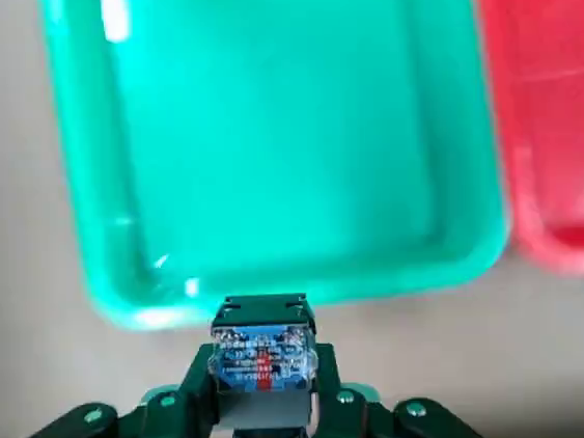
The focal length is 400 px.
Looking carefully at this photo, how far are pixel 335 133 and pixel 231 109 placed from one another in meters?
0.073

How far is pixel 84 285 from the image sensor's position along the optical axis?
0.951ft

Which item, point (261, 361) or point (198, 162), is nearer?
point (261, 361)

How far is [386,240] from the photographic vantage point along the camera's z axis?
0.877ft

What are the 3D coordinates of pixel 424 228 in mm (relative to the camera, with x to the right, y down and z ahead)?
(88, 6, 265)

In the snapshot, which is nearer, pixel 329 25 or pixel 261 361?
pixel 261 361

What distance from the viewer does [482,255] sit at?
23.5 cm

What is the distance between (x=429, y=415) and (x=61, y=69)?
0.285 meters

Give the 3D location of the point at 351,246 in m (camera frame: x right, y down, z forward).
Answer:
(0.040, 0.018, 0.269)

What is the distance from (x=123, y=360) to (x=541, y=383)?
0.287 m

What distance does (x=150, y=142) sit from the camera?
11.10 inches

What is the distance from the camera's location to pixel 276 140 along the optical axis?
0.273 meters

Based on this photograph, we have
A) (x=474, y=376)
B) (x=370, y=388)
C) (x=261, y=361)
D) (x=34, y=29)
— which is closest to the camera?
(x=261, y=361)

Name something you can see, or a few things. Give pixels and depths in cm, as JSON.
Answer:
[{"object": "shallow green plastic tray", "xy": [271, 136], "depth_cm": 27.4}]

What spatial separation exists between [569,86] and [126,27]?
0.988 ft

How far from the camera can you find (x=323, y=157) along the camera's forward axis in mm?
270

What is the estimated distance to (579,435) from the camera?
10.26 inches

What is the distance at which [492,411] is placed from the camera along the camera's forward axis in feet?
0.871
